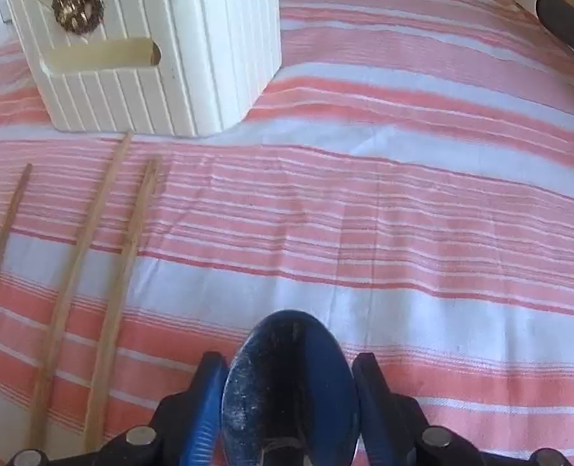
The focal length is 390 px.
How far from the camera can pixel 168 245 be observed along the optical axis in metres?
0.169

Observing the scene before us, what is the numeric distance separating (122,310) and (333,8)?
0.384 m

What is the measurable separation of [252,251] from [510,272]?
11.4cm

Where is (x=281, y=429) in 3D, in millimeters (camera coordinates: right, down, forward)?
(-1, 47, 85)

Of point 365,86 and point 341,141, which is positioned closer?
point 341,141

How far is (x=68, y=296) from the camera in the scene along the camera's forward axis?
15.2cm

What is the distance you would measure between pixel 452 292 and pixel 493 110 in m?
0.161

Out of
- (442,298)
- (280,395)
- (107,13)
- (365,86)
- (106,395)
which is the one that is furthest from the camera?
(365,86)

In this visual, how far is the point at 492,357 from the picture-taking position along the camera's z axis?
127 millimetres

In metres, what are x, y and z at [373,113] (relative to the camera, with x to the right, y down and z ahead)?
(0.053, -0.074, 0.229)

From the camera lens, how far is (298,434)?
0.276ft

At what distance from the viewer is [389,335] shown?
0.137m

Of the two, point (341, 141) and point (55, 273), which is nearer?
point (55, 273)

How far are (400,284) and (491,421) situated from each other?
0.065 metres

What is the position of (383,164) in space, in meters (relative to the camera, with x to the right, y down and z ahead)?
(0.050, -0.037, 0.199)

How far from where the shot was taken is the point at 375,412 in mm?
82

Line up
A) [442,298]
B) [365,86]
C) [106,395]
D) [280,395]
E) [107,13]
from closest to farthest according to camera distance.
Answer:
[280,395] < [106,395] < [442,298] < [107,13] < [365,86]

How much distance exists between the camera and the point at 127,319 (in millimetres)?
145

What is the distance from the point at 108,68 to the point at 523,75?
0.328 meters

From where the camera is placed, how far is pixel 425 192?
185 mm

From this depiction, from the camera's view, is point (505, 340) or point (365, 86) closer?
point (505, 340)

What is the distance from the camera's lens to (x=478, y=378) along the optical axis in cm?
12.2

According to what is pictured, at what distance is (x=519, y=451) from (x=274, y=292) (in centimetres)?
11.2
